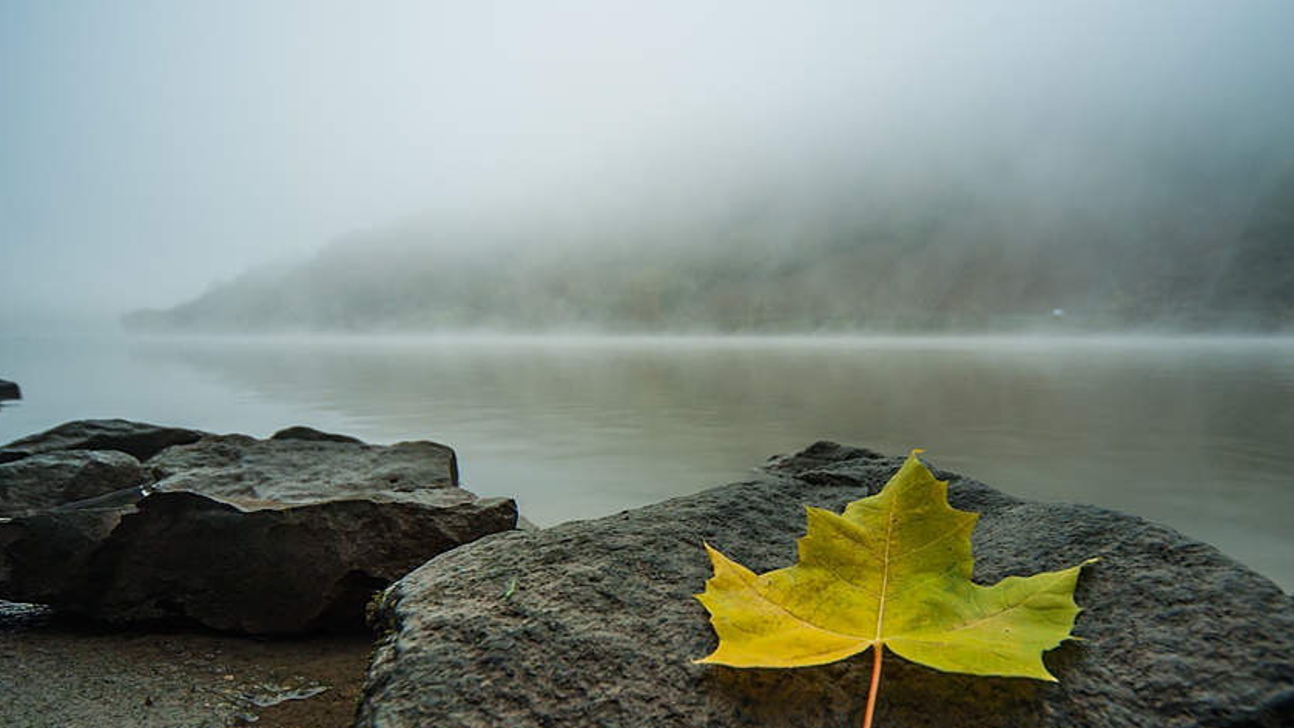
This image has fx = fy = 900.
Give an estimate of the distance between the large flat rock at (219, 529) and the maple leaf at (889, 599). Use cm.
Around 49.7 cm.
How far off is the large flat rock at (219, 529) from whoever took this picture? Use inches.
26.0 in from the camera.
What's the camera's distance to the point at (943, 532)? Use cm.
Its depth is about 41.3 cm.
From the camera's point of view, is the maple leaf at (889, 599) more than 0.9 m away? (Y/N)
N
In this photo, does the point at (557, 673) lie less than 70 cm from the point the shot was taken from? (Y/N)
Y
